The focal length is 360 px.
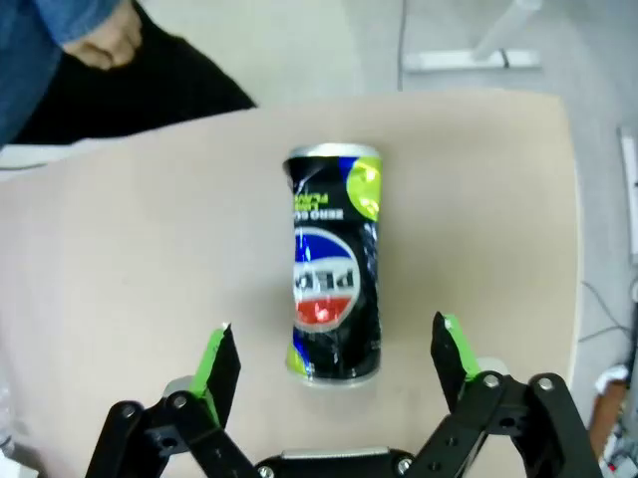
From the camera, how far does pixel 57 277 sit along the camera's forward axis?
0.232 metres

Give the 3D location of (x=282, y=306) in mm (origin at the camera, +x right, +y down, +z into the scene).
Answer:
(-22, 36, 217)

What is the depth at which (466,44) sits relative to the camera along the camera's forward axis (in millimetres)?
979

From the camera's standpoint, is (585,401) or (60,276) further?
(585,401)

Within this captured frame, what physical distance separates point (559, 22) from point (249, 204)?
1426 millimetres

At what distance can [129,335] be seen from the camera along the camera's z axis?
230mm

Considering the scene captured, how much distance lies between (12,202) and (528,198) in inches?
15.53

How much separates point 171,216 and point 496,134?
20.8 centimetres

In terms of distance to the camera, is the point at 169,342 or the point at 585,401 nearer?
the point at 169,342

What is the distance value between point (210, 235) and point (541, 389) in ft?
0.627

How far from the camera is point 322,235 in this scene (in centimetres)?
15.5

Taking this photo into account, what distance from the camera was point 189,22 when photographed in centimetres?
104.7

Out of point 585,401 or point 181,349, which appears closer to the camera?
point 181,349

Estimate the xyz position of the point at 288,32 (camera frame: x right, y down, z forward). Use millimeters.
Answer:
(-98, -692, 1026)

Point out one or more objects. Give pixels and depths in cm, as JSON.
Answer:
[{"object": "dark can", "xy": [335, 264], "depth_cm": 15.7}]

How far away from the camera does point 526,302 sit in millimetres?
202

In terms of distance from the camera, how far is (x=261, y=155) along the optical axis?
20.8 centimetres

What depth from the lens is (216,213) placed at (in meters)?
0.214
